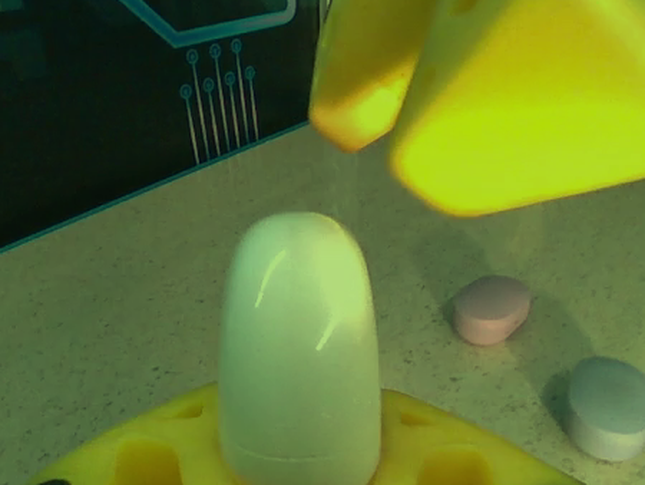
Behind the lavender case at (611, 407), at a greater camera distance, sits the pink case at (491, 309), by 7.5 centimeters.
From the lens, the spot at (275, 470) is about 6.1 centimeters away.
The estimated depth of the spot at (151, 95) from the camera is 64.1 centimeters.
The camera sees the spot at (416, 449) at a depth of 6.9 centimeters.
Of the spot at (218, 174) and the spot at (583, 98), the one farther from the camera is the spot at (218, 174).
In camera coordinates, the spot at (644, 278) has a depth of 43.8 centimeters.
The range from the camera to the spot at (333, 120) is 14.4 centimeters.
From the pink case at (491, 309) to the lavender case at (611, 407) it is 9.4 centimeters.
